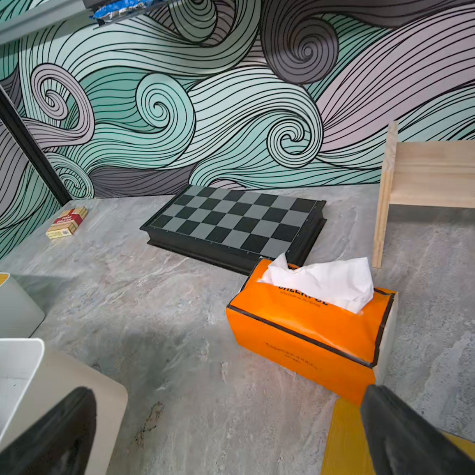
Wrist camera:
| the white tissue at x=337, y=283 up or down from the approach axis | Down. |
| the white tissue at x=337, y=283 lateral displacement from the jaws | Right by 10.5 cm. |
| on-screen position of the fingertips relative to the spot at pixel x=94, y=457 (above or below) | Above. |
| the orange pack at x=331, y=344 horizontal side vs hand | Right. |
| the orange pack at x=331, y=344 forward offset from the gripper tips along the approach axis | 11.7 cm. |
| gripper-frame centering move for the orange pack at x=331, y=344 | Right by 9.1 cm and down by 9.3 cm. |
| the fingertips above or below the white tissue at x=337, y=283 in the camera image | Below. |
